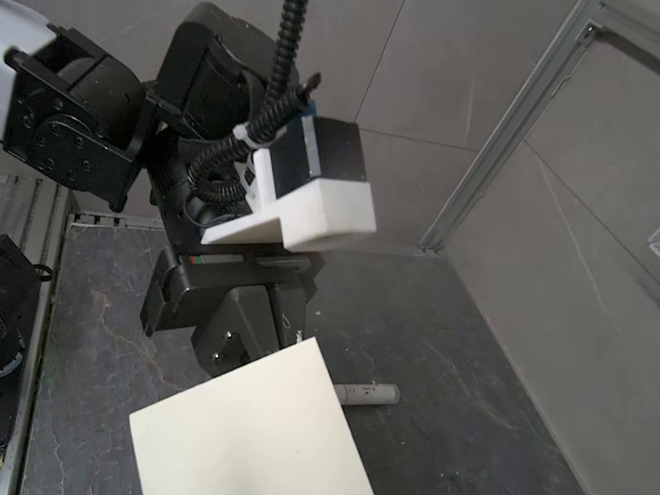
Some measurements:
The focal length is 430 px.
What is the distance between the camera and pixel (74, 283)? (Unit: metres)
0.538 m
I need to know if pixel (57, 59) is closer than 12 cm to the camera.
No
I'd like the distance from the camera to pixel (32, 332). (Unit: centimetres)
46.4 cm
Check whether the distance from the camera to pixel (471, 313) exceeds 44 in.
No
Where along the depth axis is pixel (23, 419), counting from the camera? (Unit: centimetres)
39.5 cm
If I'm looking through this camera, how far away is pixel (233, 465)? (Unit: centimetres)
17.6 cm
